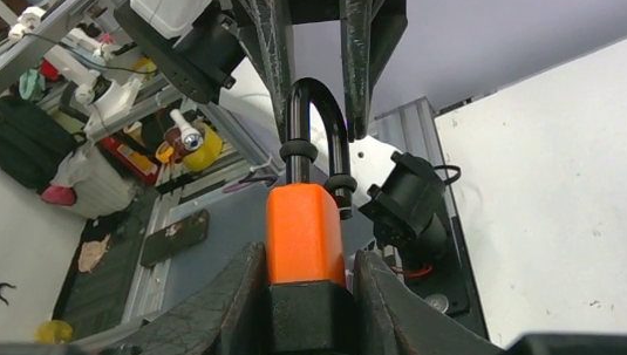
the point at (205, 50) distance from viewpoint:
20.3 in
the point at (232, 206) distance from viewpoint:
35.5 in
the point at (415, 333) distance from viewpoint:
3.3 in
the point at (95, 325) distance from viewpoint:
88.5 in
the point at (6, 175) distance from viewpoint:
98.6 in
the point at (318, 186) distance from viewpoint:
5.3 in
